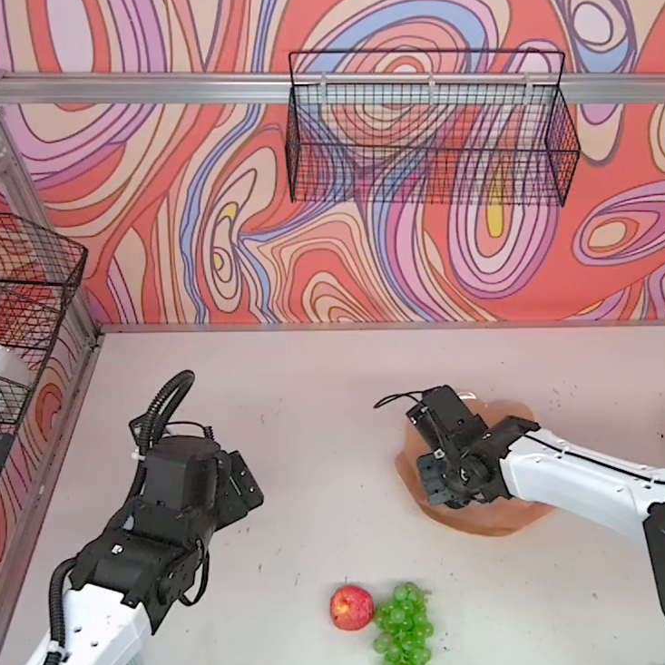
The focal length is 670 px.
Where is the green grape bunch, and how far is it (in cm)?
(402, 620), 82.5 cm
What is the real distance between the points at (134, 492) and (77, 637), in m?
0.151
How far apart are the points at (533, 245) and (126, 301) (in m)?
0.744
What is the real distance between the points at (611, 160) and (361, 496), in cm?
65.3
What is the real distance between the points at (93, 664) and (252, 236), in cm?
79.8
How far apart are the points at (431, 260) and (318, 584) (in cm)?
58.8
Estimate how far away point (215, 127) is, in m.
0.988
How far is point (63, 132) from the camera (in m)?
0.979
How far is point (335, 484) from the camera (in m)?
1.062
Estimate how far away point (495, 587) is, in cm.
92.1
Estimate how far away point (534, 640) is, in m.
0.875
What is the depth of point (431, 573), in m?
0.931
